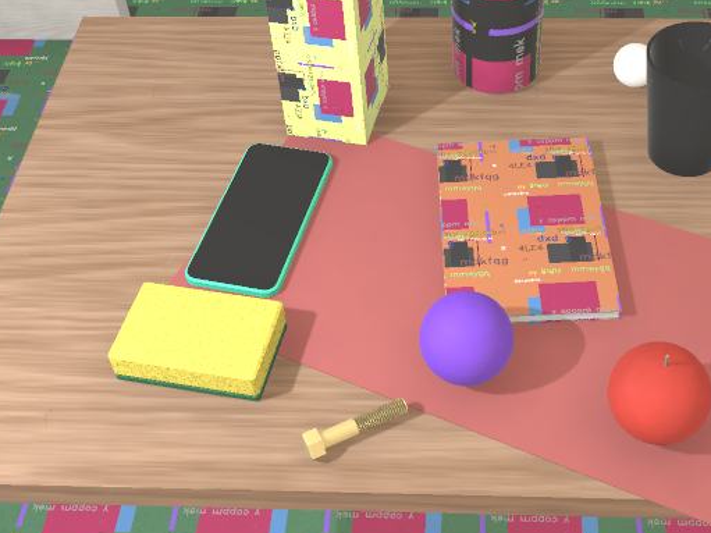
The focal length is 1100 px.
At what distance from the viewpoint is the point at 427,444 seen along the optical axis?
2.504 ft

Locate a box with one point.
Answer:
[326,14]

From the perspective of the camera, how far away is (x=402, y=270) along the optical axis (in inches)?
34.10

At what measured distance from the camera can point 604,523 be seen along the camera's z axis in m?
1.482

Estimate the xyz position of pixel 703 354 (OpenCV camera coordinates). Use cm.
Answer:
(25.3, 6.4, 79.2)

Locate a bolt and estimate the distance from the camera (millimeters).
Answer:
(351, 427), 760 millimeters

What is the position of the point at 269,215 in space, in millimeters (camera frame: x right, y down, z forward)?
(-70, -42, 905)

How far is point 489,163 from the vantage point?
0.921 metres

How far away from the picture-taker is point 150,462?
2.535 ft

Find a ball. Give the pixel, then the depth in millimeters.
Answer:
[466,338], 744 millimeters

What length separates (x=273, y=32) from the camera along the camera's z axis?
893 mm

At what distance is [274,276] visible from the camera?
0.862 metres

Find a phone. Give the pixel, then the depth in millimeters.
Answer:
[259,220], 902 millimeters

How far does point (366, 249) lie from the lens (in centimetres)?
88.3
